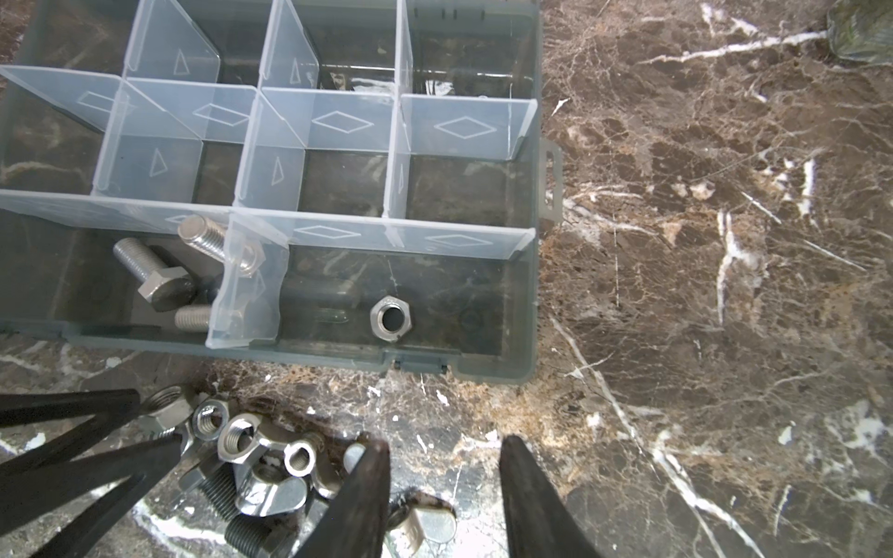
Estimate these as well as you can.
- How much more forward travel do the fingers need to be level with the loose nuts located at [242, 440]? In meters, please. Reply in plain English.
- The loose nuts located at [242, 440] lies ahead of the gripper tips, along the gripper axis, by 0.063 meters.
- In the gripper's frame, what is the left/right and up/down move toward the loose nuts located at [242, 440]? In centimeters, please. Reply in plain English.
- To center the loose nuts located at [242, 440] on the tool axis, the gripper moves 11.7 centimeters to the left and 7.5 centimeters down.
